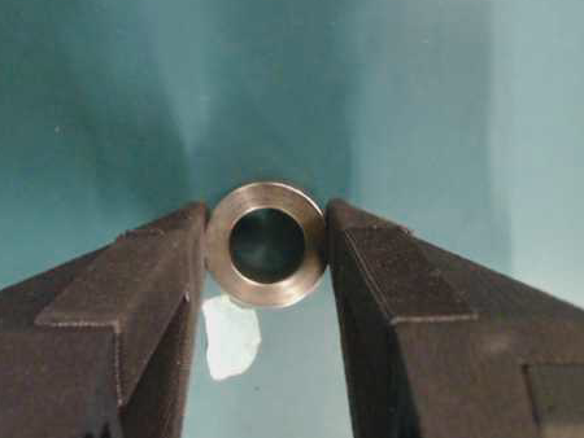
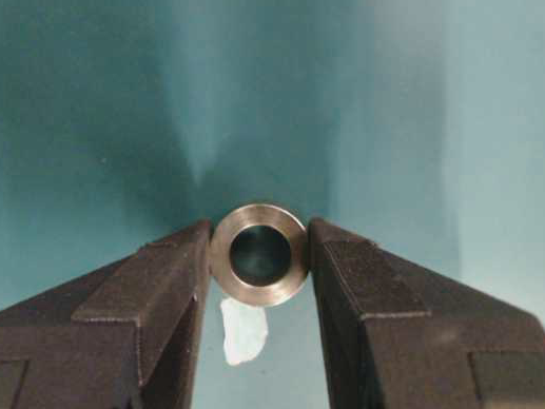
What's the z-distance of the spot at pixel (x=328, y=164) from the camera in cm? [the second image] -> 16.4 cm
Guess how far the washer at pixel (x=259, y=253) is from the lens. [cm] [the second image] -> 16.8 cm
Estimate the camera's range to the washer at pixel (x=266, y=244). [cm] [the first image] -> 17.6 cm
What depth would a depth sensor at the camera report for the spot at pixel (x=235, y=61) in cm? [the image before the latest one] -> 16.1 cm
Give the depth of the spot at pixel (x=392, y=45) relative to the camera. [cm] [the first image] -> 16.1 cm
